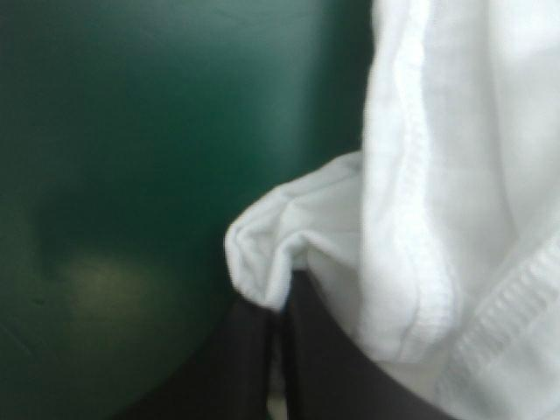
camera range to the point at 156,158 = 11 cm
range the point at 44,333 to the point at 161,186 = 5 cm
d(the point at 401,111, the point at 84,165) = 8 cm
real distance the point at 134,129 to the point at 43,311 = 6 cm
the point at 161,186 distance from viewpoint = 11 cm
depth to the point at 134,129 = 11 cm
the point at 44,333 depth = 12 cm
depth to the point at 84,165 = 11 cm
